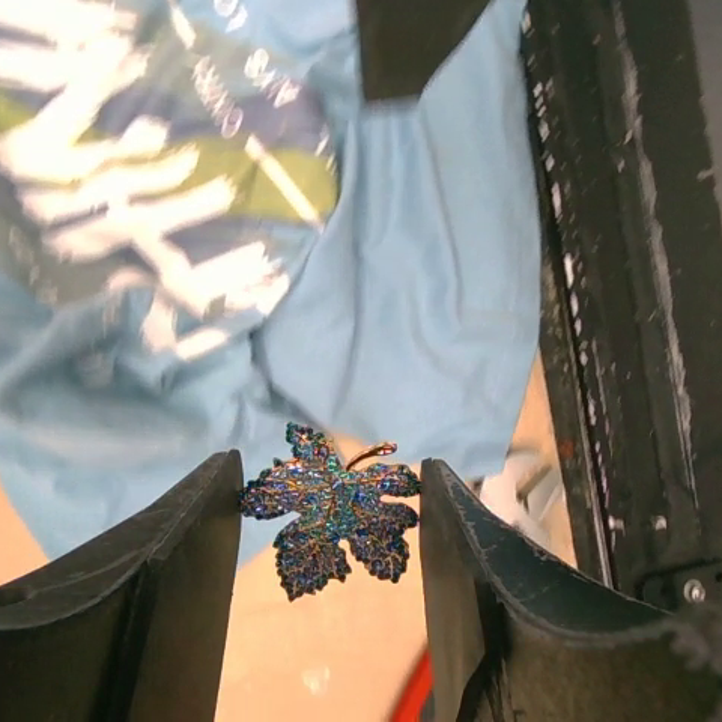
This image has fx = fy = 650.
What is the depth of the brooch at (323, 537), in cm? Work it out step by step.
Actual size ≈ 3.1 cm
Opposite edges: (312, 593), (339, 458)
Size in pixels = √((339 - 312)² + (593 - 458)²) = 138 px
Distance from the camera = focal length · actual size / size in pixels = 650 · 3.1 / 138 = 14.6 cm
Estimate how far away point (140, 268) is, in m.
0.368
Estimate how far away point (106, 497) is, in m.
0.375
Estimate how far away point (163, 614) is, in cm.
8.5
